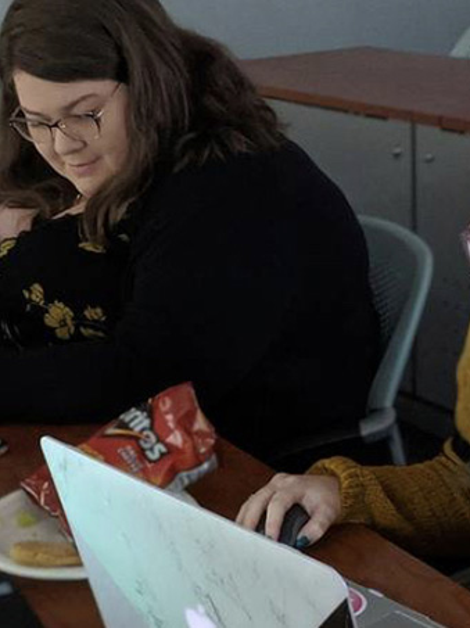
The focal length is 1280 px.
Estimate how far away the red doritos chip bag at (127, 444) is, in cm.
132.6
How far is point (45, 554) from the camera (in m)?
1.18
